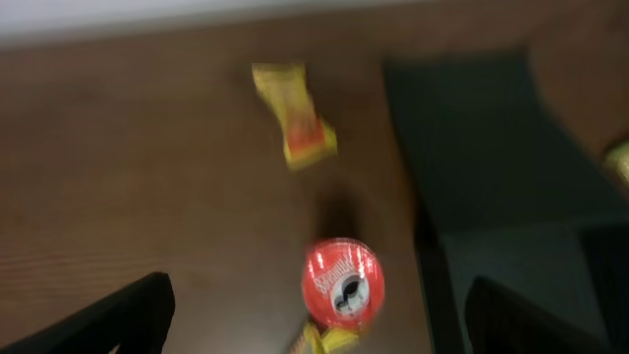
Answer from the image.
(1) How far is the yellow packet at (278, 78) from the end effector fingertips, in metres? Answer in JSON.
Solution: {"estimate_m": 0.331}
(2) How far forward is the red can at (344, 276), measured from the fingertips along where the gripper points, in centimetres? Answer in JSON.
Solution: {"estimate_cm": 13.4}
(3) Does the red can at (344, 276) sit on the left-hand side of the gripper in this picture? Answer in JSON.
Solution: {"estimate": false}
